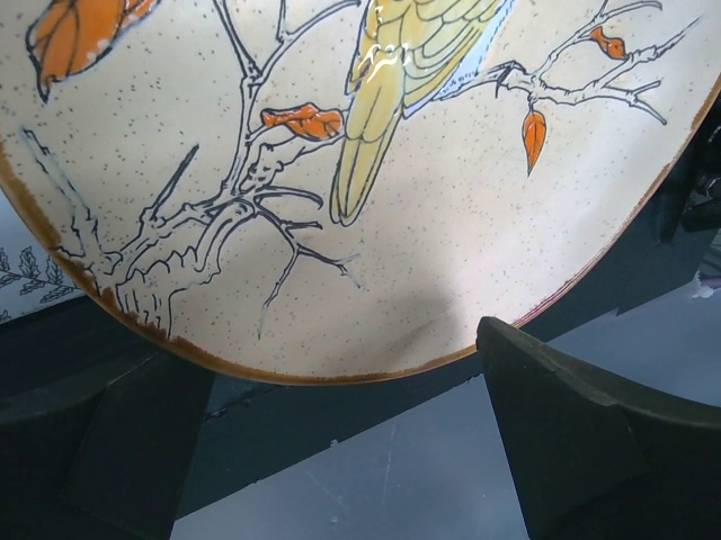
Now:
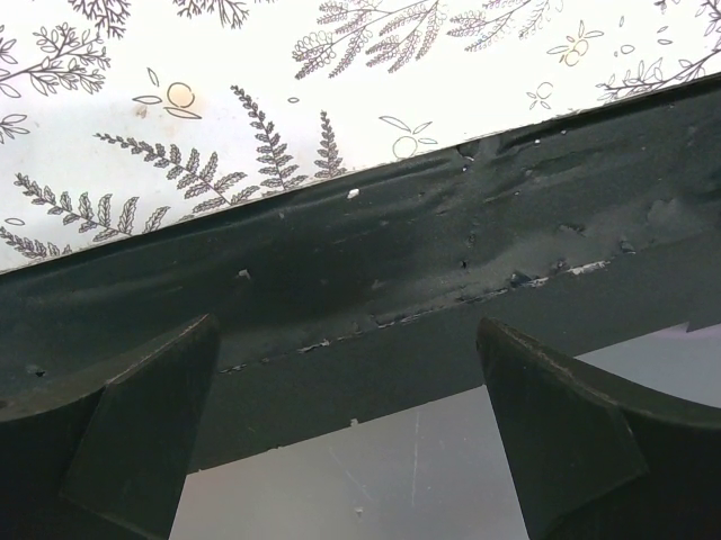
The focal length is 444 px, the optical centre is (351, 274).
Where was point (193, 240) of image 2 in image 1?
moved
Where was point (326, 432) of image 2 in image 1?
[306, 457]
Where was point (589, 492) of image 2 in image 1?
on the gripper
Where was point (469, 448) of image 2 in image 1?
[436, 444]
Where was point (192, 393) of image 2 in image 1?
on the gripper
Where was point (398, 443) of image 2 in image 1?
[374, 453]
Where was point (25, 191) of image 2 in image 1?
out of view
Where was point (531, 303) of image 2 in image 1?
hidden
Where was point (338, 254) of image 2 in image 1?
hidden
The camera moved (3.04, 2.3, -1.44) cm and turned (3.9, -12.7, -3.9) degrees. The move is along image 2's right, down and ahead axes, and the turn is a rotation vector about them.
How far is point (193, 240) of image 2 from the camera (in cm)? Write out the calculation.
Match in image 1: it moved, so can't triangulate
Depth by eye ≈ 15.7 cm
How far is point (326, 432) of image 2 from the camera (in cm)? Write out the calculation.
Match in image 1: (306, 457)
Lens distortion: small
With the camera's turn undone = (306, 457) rotated by (-3.9, 12.7, 3.9) degrees = (391, 493)
Disparity in x = 391 − 326 = 65 px
Pixels from centre = 391 − 351 = 40 px
Depth = (focal length × move right − pixels from centre × move ahead) ÷ disparity = (444 × 3.04 − 40 × (-1.44)) ÷ 65 = (1349.76 − (-57.6)) ÷ 65 = 1407.36 ÷ 65 = 21.7 cm
